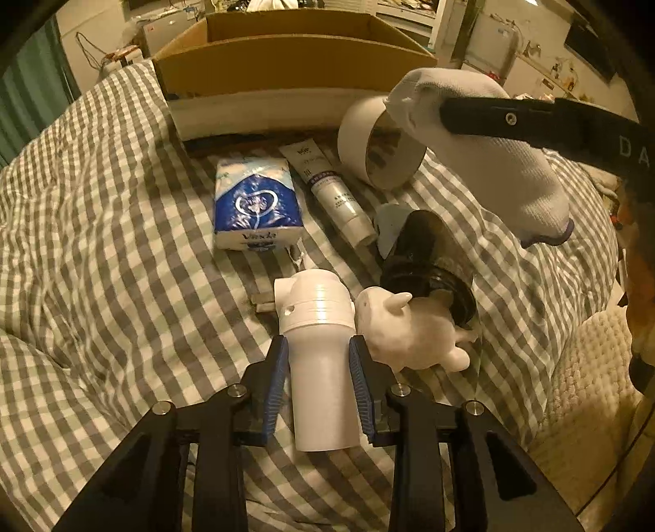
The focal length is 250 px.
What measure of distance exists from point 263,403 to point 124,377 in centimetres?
12.5

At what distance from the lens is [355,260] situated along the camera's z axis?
0.174 meters

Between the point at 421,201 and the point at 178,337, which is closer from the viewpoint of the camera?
the point at 178,337

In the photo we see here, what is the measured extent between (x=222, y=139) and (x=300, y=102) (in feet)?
0.242

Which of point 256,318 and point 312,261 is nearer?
point 256,318

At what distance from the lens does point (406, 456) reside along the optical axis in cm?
4.8

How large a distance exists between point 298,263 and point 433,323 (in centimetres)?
9.0

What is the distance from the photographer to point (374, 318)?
0.124 meters

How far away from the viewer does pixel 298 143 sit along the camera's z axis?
20.0 cm

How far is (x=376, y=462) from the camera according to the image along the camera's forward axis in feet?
0.368

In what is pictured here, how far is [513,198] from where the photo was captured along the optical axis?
0.093 metres

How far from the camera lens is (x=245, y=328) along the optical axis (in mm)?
140

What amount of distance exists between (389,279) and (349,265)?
39 mm

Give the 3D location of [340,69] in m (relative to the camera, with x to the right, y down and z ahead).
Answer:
(0.016, -0.153, 0.135)

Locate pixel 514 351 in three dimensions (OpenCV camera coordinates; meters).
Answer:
(0.161, 0.058, 0.155)

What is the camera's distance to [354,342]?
108mm

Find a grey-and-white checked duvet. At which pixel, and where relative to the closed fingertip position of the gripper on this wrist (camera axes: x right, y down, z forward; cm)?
(102, 246), offset (-15.8, -6.0, 0.3)

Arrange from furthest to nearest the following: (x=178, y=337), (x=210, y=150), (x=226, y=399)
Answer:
(x=210, y=150) > (x=178, y=337) > (x=226, y=399)
